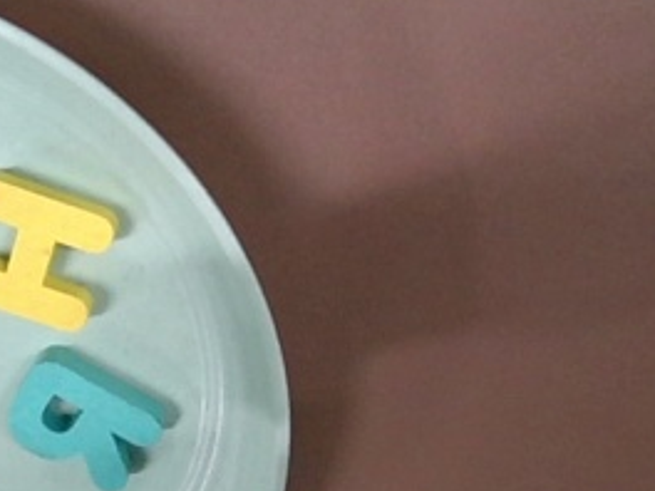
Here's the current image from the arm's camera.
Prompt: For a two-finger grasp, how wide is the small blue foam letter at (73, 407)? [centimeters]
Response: 3.1

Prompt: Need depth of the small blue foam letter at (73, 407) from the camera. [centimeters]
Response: 23.4

